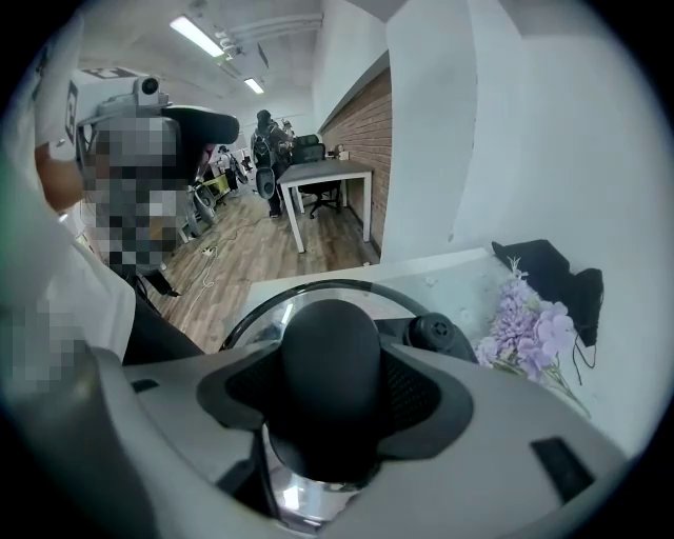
depth from camera for the surface at <336, 400>

~0.076 meters

distance camera the black rounded knob seen at <325, 353>

~0.093 meters

is the camera less than 0.77 meters away from the surface at <273, 138>
(yes/no)

No

How much distance separates the camera from the surface at <308, 343>?

~0.096 meters

